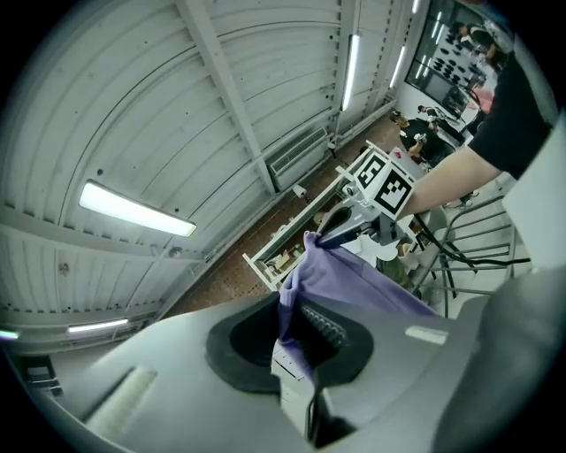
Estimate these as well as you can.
Q1. Please tell me the depth of pixel [218, 183] as seen from the camera. Roughly is fine. Tell me briefly.
A1. Around 172 centimeters.

Q2. Camera distance of pixel [286, 200]? Roughly is fine. Tell me briefly.
A2. 265 centimeters or so.

Q3. What's the depth to pixel [232, 111]? Roughly is fine. Tell me briefly.
A3. Somewhere near 101 centimeters.

Q4. When you look at this photo, can you tell me which of the two, pixel [232, 119] or pixel [214, 296], is positioned farther away from the camera that took it? Tell me briefly.
A4. It would be pixel [214, 296].

